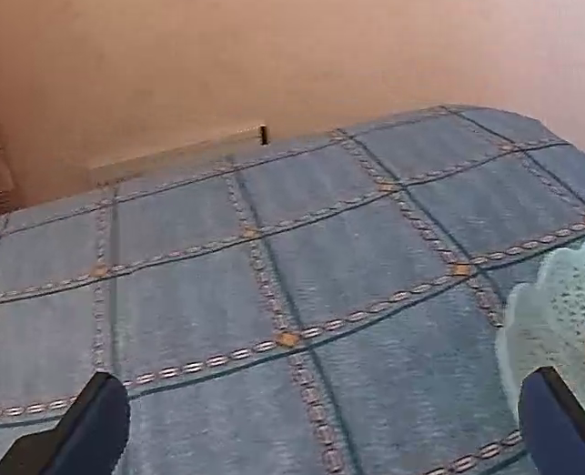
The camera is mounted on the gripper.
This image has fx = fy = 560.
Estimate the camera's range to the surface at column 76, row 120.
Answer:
About 44.3 inches from the camera.
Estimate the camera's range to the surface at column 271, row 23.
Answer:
About 43.7 inches from the camera.
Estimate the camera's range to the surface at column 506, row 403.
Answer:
About 11.1 inches from the camera.
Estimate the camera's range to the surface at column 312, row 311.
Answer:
About 14.6 inches from the camera.
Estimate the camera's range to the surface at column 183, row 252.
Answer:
About 17.6 inches from the camera.
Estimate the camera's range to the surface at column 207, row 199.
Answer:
About 20.2 inches from the camera.
